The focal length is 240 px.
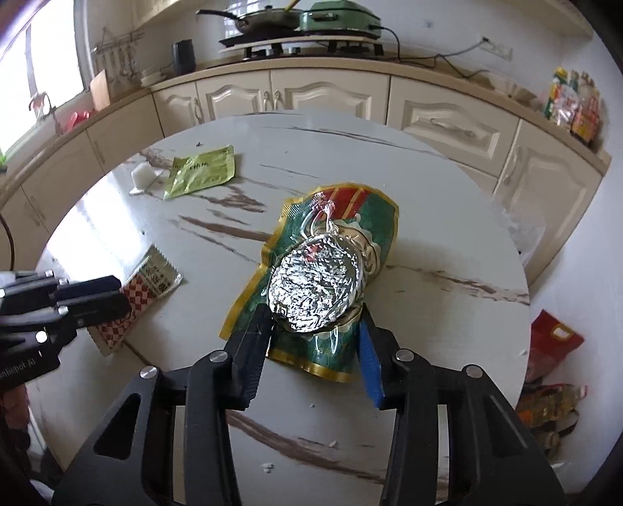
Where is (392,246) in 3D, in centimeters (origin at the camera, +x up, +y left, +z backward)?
(0.2, -5.8, -16.2)

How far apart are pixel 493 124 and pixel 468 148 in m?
0.117

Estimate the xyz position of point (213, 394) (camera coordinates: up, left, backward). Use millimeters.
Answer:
(-41, 27, -56)

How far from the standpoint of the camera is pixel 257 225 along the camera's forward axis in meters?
0.182

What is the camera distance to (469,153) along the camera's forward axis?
0.569 m

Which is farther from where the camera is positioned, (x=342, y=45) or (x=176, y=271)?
(x=342, y=45)

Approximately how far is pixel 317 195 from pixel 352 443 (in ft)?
0.413

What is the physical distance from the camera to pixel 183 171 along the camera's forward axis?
0.786 ft

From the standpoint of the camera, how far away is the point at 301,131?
1.019 ft

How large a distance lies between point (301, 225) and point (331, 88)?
0.708 m

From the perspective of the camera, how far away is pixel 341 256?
10.7 centimetres

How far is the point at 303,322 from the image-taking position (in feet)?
0.333

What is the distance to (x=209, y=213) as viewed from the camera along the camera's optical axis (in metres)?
0.196

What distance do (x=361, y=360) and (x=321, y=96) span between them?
786 millimetres

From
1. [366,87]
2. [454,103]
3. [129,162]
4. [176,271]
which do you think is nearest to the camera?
[176,271]

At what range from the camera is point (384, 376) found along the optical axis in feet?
0.221

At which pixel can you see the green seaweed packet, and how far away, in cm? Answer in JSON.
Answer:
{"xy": [379, 217], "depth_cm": 11.9}

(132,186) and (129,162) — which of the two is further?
(129,162)
